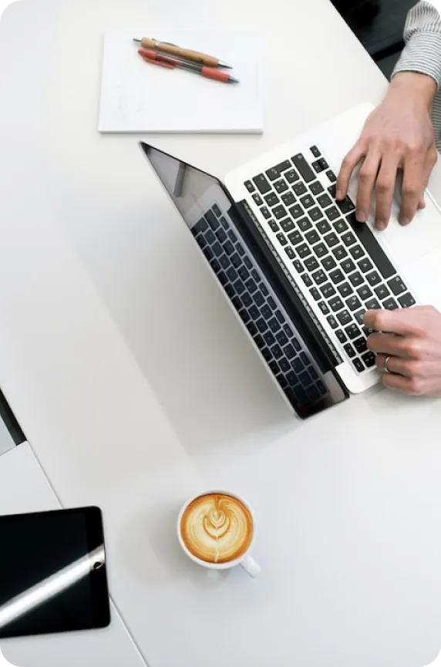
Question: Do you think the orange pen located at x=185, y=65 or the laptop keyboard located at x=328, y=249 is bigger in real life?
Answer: The laptop keyboard

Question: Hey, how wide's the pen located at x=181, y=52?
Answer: 1.2 centimetres

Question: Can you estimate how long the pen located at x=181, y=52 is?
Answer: 13.5 centimetres

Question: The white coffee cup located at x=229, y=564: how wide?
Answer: 8.8 centimetres

